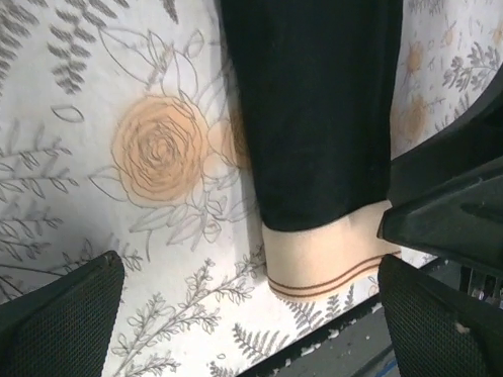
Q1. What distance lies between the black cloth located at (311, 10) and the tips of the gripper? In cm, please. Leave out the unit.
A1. 9.1

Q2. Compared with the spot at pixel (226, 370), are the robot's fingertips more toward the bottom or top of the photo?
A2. top

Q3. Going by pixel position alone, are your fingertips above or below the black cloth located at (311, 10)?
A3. below

